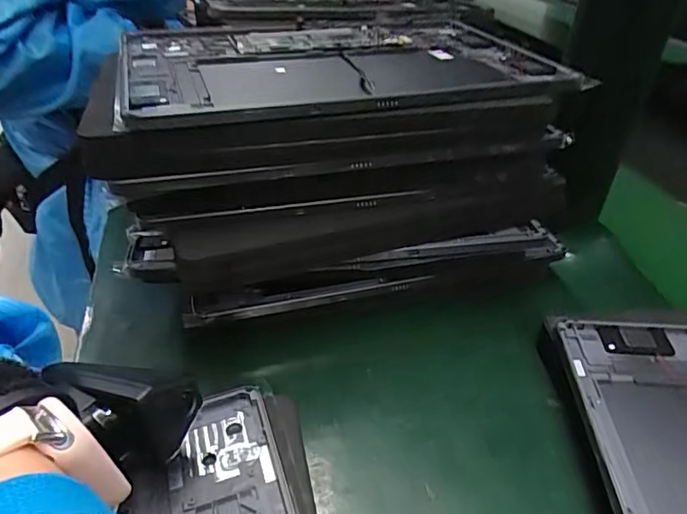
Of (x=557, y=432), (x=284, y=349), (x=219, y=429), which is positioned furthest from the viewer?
(x=284, y=349)

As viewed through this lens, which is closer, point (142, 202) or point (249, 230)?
point (142, 202)

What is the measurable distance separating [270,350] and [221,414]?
0.085 metres

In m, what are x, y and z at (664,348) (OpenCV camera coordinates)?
(0.180, 0.051, 0.288)

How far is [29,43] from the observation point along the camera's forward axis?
0.506 metres

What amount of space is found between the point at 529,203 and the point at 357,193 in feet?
0.368

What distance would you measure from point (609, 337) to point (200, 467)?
229mm

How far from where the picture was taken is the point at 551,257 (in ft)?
1.164

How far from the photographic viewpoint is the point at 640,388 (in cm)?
27.0

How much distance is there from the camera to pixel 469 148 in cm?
28.9

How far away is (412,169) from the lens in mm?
289

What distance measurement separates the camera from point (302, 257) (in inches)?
11.33

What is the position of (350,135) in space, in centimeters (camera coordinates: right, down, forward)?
(0.3, -6.2, 26.6)

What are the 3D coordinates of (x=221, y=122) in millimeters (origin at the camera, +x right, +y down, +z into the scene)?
(-58, -64, 248)

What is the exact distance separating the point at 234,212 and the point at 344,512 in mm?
163

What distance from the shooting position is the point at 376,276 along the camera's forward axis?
1.050 ft

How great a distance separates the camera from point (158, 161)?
9.65 inches

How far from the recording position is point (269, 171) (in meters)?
0.270

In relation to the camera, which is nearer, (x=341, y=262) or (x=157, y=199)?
(x=157, y=199)

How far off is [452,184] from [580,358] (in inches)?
4.79

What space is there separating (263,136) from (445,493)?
0.641 feet

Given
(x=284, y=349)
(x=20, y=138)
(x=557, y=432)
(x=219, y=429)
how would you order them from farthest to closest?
1. (x=20, y=138)
2. (x=284, y=349)
3. (x=557, y=432)
4. (x=219, y=429)

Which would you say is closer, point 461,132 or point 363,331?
point 461,132
